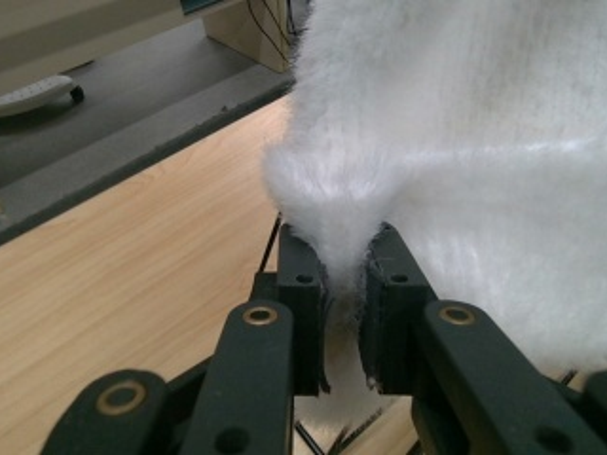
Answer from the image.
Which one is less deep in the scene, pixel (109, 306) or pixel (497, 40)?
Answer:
pixel (497, 40)
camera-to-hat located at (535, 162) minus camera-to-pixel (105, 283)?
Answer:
-21.0 cm
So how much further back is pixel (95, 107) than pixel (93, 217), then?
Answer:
121.4 cm
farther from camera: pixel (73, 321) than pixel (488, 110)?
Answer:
yes
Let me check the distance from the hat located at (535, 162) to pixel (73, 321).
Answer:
31.9 cm
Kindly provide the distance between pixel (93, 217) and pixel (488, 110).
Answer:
36.5 cm
